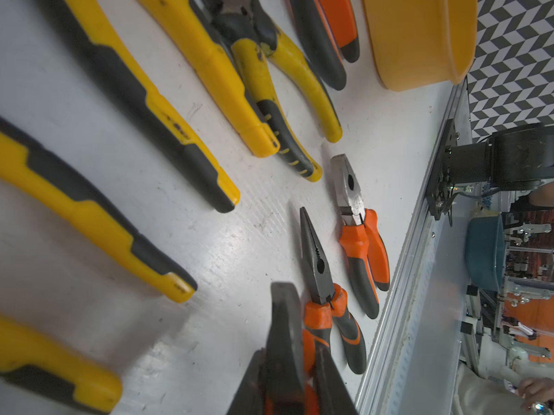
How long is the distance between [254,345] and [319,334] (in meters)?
0.050

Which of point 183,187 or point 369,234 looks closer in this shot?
point 183,187

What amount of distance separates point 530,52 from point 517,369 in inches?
28.11

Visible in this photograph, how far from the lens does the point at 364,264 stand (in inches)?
7.85

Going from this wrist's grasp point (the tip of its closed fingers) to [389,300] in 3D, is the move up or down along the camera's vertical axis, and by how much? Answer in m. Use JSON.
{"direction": "down", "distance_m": 0.051}

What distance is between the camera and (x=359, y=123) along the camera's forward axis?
224 millimetres

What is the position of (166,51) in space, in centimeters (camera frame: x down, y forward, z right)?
(-6.3, 10.5, -4.8)

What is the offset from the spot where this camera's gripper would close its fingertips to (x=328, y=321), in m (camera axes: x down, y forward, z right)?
(0.021, 0.072, 0.036)

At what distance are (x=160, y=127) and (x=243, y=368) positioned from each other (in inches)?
5.17

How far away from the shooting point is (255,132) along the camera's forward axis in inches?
4.85

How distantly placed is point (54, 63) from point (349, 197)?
0.170 meters

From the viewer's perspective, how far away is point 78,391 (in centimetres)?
7.4

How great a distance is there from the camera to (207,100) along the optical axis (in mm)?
120

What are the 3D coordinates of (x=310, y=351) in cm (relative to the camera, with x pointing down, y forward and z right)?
(4.4, 7.4, 1.1)

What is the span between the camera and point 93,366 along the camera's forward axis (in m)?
0.079

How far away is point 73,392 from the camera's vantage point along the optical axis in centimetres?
7.3

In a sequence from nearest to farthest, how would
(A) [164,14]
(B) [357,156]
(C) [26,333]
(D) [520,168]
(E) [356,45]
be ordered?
(C) [26,333] → (A) [164,14] → (E) [356,45] → (B) [357,156] → (D) [520,168]

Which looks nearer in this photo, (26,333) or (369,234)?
(26,333)

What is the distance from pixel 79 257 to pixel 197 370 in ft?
0.253

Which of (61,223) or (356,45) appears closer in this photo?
(61,223)

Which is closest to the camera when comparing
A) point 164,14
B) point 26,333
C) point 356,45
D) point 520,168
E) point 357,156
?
point 26,333

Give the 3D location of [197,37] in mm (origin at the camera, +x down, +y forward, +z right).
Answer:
(-65, 101, -32)

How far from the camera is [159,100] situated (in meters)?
0.090

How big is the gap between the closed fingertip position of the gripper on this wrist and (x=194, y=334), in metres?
0.050

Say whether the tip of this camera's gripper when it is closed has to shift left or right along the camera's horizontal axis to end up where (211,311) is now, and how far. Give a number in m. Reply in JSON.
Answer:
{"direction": "left", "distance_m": 0.036}

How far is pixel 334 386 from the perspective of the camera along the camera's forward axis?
61 millimetres

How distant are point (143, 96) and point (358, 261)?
182mm
